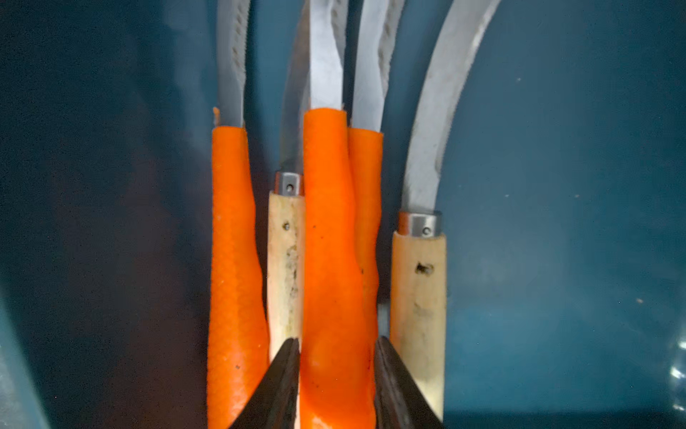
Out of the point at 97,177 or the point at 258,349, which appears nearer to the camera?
the point at 97,177

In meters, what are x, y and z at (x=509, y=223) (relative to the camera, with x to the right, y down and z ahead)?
(0.074, 0.004, 0.103)

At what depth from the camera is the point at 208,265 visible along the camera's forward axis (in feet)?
0.36

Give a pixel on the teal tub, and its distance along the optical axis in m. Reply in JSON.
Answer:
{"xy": [556, 185], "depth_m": 0.099}

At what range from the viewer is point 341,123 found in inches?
3.43

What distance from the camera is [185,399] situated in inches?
3.82

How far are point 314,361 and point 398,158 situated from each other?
0.259 feet

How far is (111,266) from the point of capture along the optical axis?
0.250 ft

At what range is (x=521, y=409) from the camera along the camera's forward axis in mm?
119

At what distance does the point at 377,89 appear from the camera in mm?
92

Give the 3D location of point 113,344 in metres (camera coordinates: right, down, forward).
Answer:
(-0.070, 0.038, 0.075)

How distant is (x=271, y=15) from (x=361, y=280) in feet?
0.34

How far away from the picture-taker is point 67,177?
67 millimetres

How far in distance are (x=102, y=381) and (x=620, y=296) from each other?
196 millimetres

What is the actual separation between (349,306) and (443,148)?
0.213ft

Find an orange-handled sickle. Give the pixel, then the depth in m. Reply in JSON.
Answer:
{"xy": [326, 222], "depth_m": 0.083}

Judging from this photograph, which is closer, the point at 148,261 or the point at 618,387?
the point at 148,261

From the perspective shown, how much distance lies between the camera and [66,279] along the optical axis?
66 millimetres
